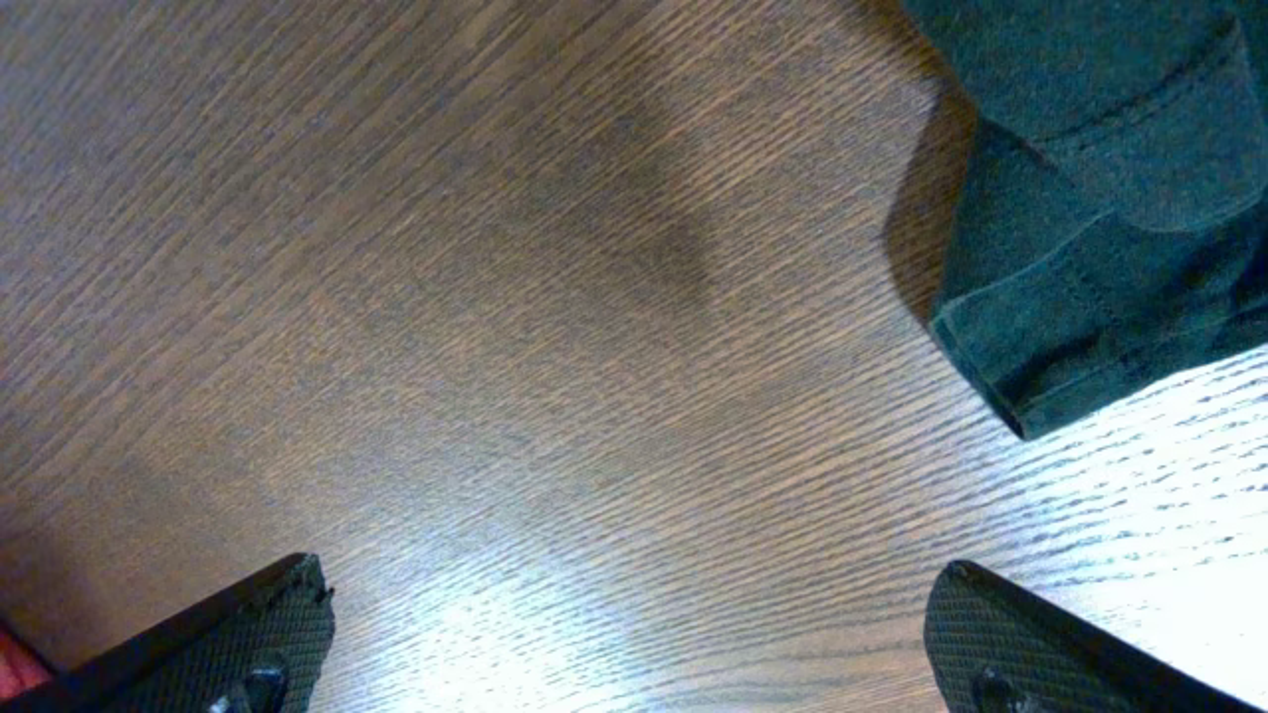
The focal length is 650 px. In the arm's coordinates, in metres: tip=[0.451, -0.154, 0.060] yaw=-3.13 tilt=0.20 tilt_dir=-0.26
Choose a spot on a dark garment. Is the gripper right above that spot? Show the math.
Dark garment: pixel (1102, 294)
Spot straight below the gripper: (680, 401)
Error right in the image ≈ 0.081 m
Error up in the image ≈ 0.033 m
Image right, in the arm's axes = (cos(yaw), sin(yaw)) = (cos(-3.13), sin(-3.13)) = (-1.000, -0.012)
Image up, in the arm's axes = (-sin(yaw), cos(yaw)) = (0.012, -1.000)
Move = error right × image right + error up × image up = 0.081 × (-1.000, -0.012) + 0.033 × (0.012, -1.000) = (-0.081, -0.034) m
Goal = tip + move = (0.451, -0.154) + (-0.081, -0.034) = (0.370, -0.188) m
Length of the move = √((-0.081)² + (-0.034)²) = 0.088 m
Lined up (within 0.02 m)? 0.088 ≥ 0.02, so no
